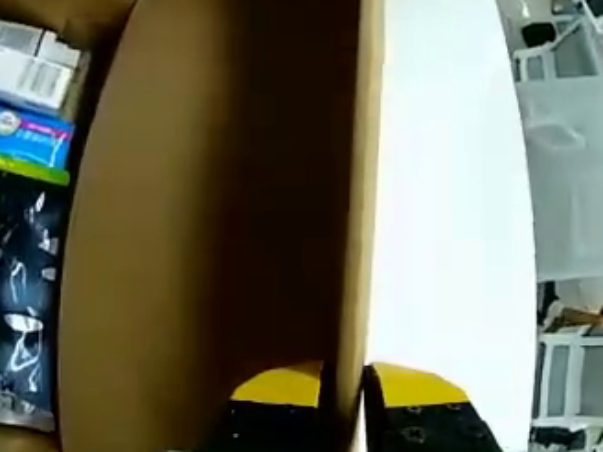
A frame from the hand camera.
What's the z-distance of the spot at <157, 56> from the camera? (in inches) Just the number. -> 7.2
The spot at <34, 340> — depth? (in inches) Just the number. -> 7.2
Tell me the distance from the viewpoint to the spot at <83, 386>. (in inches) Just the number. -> 6.5
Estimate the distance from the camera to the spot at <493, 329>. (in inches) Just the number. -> 23.0
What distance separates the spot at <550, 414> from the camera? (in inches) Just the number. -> 58.3
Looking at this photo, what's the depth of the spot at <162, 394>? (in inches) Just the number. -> 5.8
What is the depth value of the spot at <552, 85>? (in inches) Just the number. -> 28.6
